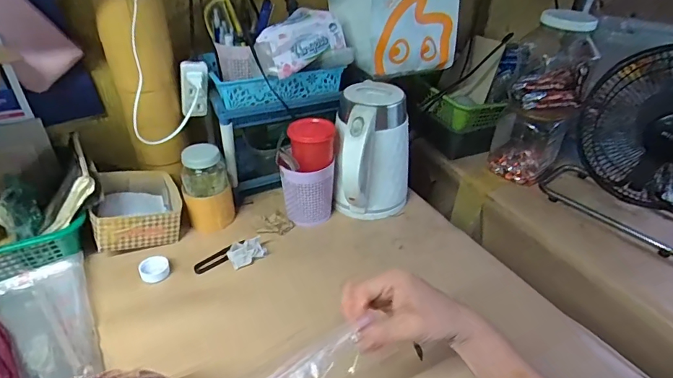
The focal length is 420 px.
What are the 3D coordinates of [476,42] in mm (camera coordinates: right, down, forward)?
(334, -350, 1005)

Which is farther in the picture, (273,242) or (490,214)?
(490,214)

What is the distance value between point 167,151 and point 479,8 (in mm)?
810

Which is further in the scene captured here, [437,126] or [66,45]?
[437,126]

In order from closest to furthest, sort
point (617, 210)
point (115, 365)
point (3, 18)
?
point (115, 365) → point (3, 18) → point (617, 210)

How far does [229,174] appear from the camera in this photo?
76.3 centimetres

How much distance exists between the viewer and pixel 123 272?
645 millimetres

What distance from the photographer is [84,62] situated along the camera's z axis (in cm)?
73.0

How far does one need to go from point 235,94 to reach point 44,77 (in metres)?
0.308

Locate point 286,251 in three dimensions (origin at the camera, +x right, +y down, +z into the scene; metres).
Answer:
(-0.085, 0.106, 0.716)

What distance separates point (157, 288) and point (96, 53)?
1.360 ft

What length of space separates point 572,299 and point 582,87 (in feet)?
1.312

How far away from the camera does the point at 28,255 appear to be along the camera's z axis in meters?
0.616

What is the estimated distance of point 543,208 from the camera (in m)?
0.856

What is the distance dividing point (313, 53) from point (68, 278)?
515mm

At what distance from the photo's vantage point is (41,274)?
2.016 feet

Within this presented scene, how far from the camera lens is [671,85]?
82.5 centimetres

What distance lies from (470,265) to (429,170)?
0.434m

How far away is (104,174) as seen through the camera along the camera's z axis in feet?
2.440

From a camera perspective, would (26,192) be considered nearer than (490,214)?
Yes

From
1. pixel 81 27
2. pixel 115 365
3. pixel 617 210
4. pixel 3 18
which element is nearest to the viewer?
pixel 115 365

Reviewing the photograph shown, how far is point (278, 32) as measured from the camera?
68.3 centimetres

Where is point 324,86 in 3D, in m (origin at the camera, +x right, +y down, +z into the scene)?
(-0.022, -0.191, 0.790)
